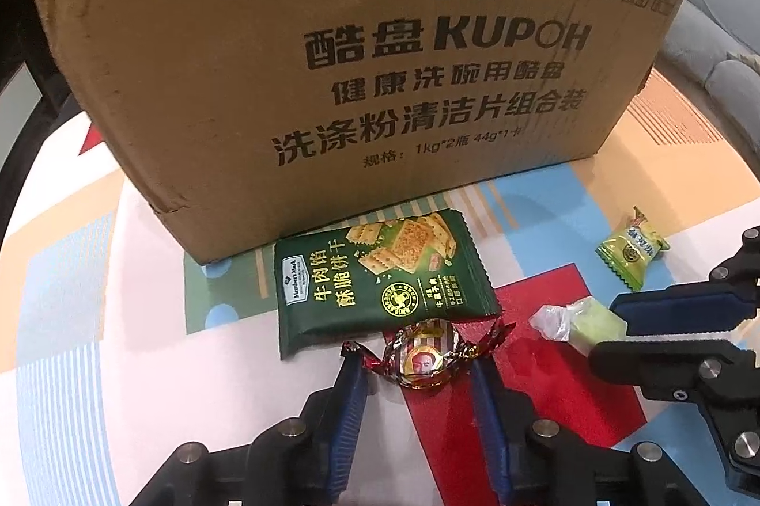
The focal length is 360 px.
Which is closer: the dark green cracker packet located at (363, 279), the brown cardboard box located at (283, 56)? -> The brown cardboard box
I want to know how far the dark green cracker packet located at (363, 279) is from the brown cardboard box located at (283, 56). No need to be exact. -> About 9 cm
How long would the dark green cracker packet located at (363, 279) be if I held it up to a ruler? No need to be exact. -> About 8 cm
